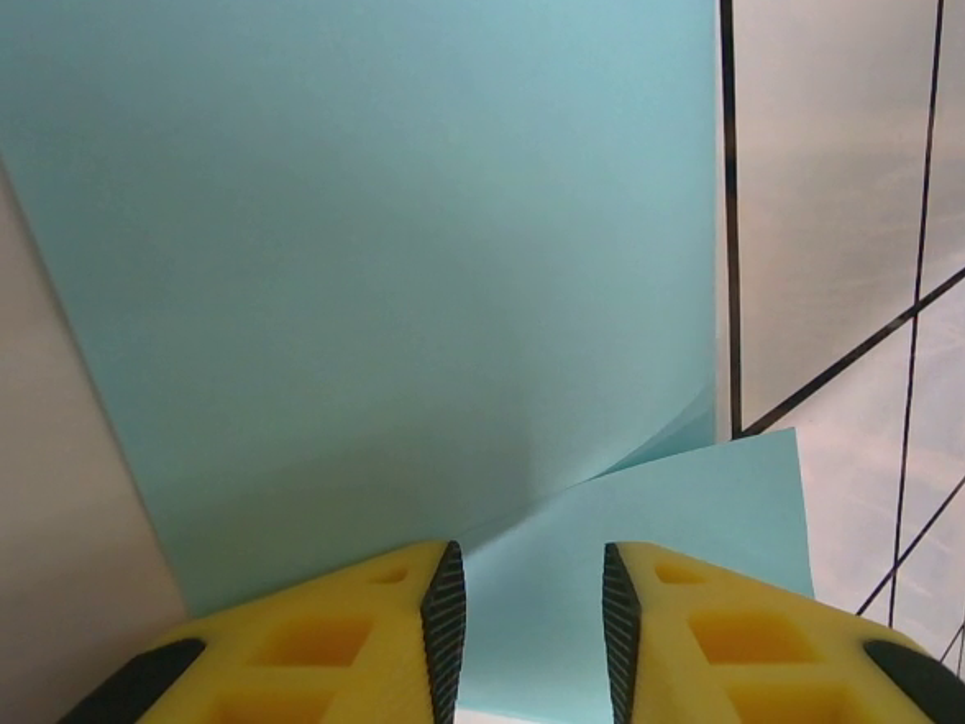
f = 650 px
In the photo, the thin light turquoise paper sheet at pixel [366, 197] is found to the left of the gripper.
Measured in the wrist cam image, the thin light turquoise paper sheet at pixel [366, 197]'s vertical distance from the end effector's aim line is 2.1 in up.
The camera depth at the thin light turquoise paper sheet at pixel [366, 197] is 3.0 in.
